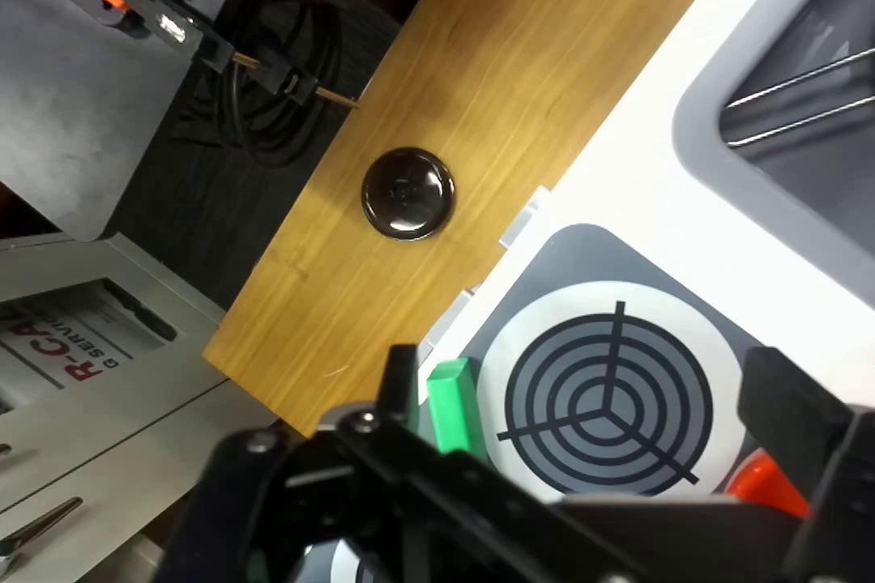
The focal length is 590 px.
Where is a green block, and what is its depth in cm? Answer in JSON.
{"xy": [452, 387], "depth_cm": 25.4}
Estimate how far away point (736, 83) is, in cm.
22.4
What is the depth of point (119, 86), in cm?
37.7
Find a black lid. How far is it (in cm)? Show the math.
Pixel: (409, 185)
Edges: (407, 147), (407, 240)
Size in the image = 240 − 147 = 93 px
Real size ≈ 11.9 cm
Depth = focal length × real size / size in the image = 590 × 11.9 / 93 = 75.5 cm
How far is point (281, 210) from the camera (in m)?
1.175
